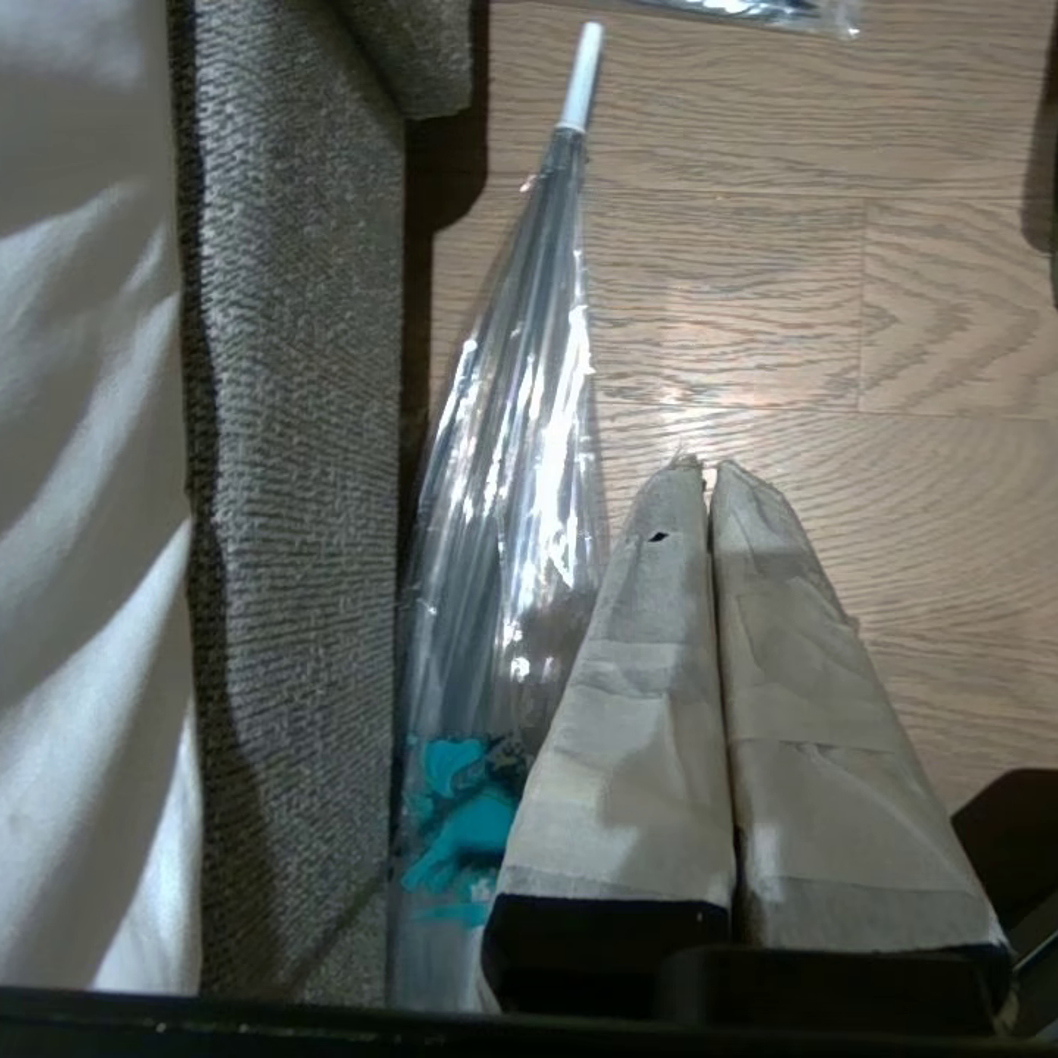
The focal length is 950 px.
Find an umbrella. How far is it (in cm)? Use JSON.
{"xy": [512, 538], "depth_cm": 53.6}
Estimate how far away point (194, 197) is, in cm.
27.1
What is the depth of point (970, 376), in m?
0.58
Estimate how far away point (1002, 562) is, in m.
0.58
